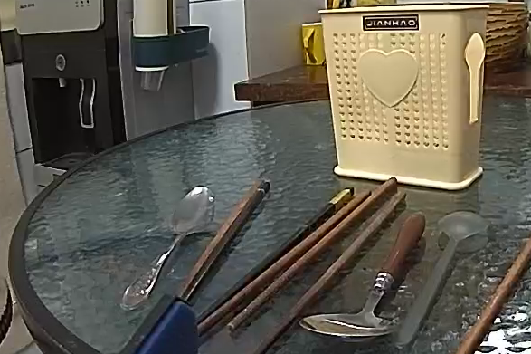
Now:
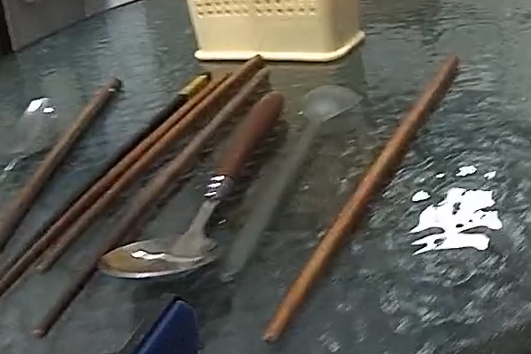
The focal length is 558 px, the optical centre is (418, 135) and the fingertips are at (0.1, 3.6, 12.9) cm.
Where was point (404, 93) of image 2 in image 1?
[521, 222]
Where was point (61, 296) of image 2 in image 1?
[257, 348]
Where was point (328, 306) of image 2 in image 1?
out of view
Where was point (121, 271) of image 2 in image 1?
[324, 330]
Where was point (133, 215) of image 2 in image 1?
[311, 294]
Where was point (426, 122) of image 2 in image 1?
out of view
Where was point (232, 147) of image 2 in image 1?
[383, 252]
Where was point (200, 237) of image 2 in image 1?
[373, 315]
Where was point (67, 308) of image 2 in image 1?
out of view
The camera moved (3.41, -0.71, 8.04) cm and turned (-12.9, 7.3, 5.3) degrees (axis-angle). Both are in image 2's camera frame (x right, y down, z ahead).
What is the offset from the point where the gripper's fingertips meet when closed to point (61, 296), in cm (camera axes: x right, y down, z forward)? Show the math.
Match in image 1: (257, 348)
Lens distortion: too large to triangulate
Depth by eye ~ 18.1 cm
Right of the camera ~ -14.1 cm
Down from the camera ~ 6.4 cm
From the fingertips = (right, down, depth) - fingertips = (-14.1, 6.4, 18.1) - (0.1, 3.6, 12.9) = (-14.2, 2.8, 5.2) cm
Between the fingers? no
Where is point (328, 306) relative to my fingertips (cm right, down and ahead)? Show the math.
Match in image 1: out of view, so can't triangulate
Depth by eye ~ 18.0 cm
Right of the camera ~ -3.0 cm
Down from the camera ~ 5.8 cm
From the fingertips = (right, down, depth) - fingertips = (-3.0, 5.8, 18.0) - (0.1, 3.6, 12.9) = (-3.1, 2.2, 5.1) cm
Between the fingers? no
